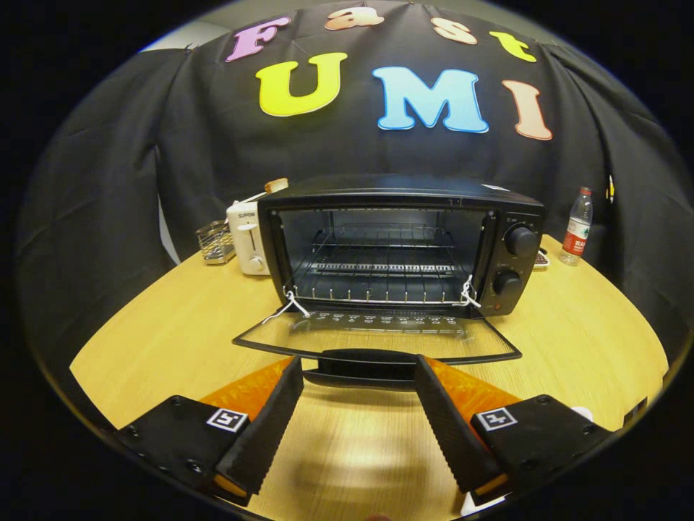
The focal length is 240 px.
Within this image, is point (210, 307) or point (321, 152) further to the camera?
point (321, 152)

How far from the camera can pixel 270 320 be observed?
33.6 centimetres

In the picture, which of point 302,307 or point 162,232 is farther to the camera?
point 162,232

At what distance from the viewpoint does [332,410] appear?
0.643 feet

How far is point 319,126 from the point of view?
0.634 metres

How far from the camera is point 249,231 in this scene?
399 millimetres

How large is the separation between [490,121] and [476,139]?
0.105 metres

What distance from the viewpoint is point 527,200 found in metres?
0.219

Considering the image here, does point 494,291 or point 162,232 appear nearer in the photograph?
point 494,291

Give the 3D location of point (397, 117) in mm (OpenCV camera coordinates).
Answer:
(143, -503, 588)

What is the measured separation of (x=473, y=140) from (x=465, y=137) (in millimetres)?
28

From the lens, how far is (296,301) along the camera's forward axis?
31.0cm

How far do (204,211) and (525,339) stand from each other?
1.034m

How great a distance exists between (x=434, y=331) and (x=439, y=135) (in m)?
0.652

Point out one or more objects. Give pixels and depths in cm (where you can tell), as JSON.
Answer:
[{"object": "water bottle", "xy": [576, 227]}, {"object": "white toaster", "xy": [246, 236], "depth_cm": 40.5}, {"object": "glass door", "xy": [374, 339]}, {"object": "wooden table", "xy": [183, 325], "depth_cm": 33.6}, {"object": "small wire basket", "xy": [216, 242]}, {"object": "toaster oven", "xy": [400, 247]}]

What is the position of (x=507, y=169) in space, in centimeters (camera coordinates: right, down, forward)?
(51.8, -35.2, 59.3)

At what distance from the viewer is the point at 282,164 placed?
702 millimetres

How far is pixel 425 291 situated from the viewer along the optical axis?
295mm
